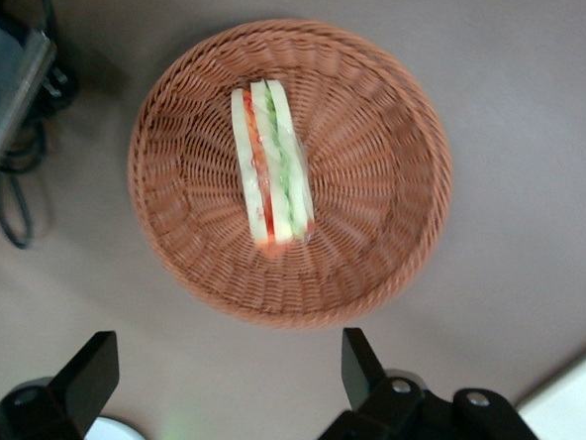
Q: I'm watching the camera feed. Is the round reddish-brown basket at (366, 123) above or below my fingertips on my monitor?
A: Above
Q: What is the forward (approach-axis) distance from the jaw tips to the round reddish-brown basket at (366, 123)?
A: 21.3 cm
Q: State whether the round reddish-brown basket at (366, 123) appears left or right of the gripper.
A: Right
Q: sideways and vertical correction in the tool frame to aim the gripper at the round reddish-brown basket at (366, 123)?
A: Right by 9.2 cm / up by 9.7 cm
